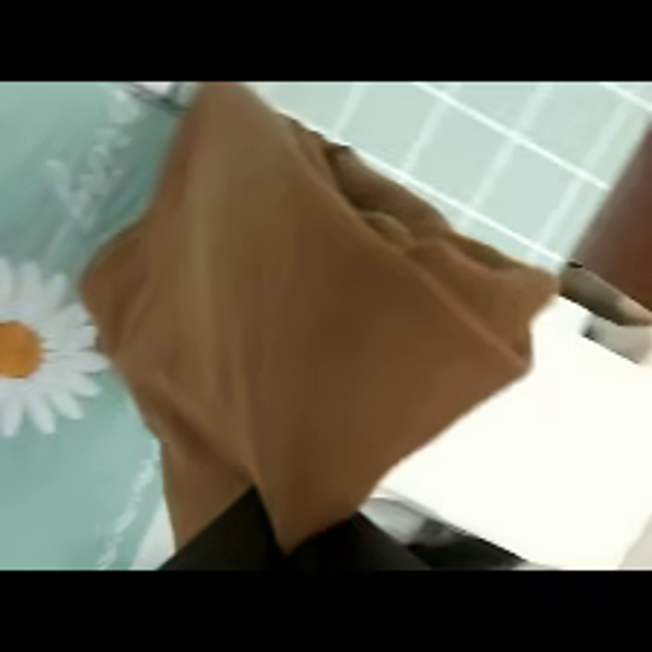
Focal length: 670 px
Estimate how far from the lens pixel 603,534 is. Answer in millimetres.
Roughly 481 mm
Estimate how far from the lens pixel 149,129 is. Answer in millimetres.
Roughly 427 mm
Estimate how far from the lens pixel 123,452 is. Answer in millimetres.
Roughly 468 mm
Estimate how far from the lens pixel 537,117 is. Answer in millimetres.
Roughly 441 mm
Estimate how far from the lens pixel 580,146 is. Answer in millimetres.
Roughly 445 mm
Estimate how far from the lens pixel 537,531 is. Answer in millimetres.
Roughly 472 mm
